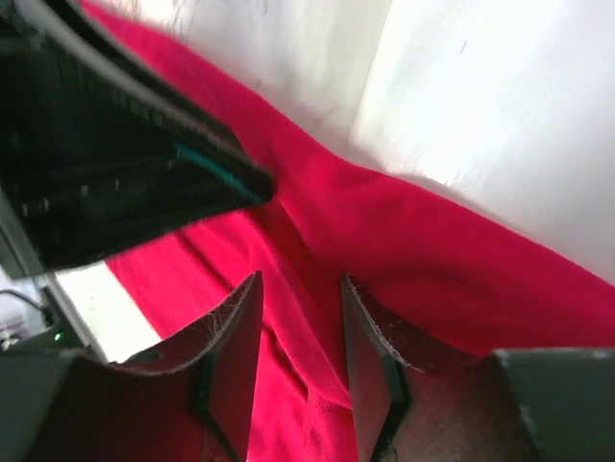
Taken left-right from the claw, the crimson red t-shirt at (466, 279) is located 5 cm right.
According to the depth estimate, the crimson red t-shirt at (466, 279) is 11 cm from the camera.
